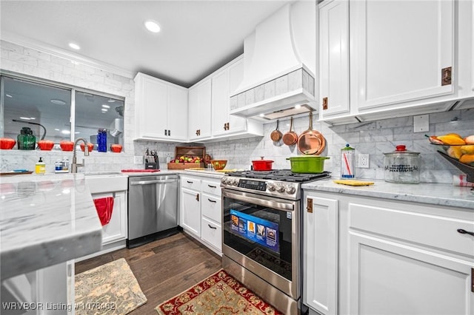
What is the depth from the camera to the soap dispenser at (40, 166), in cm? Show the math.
Opposite edges: (40, 157), (40, 174)
Real span across the line of sight ~ 19.9 cm
Apparent span = 174 - 157 = 17 px
Focal length ~ 180 px
Distance from the camera = focal length * real span / apparent span = 180 * 19.9 / 17 = 210.7 cm
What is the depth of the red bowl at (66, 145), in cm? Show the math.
Opposite edges: (59, 145), (73, 145)
Real span across the line of sight ~ 18.5 cm
Apparent span = 73 - 59 = 14 px
Distance from the camera = focal length * real span / apparent span = 180 * 18.5 / 14 = 237.9 cm
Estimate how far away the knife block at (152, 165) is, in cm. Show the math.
Opposite edges: (144, 165), (159, 165)
Real span across the line of sight ~ 23.5 cm
Apparent span = 159 - 144 = 15 px
Distance from the camera = focal length * real span / apparent span = 180 * 23.5 / 15 = 282.0 cm
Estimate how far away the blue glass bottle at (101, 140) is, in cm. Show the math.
Opposite edges: (101, 128), (101, 152)
Real span across the line of sight ~ 35.1 cm
Apparent span = 152 - 128 = 24 px
Distance from the camera = focal length * real span / apparent span = 180 * 35.1 / 24 = 263.2 cm
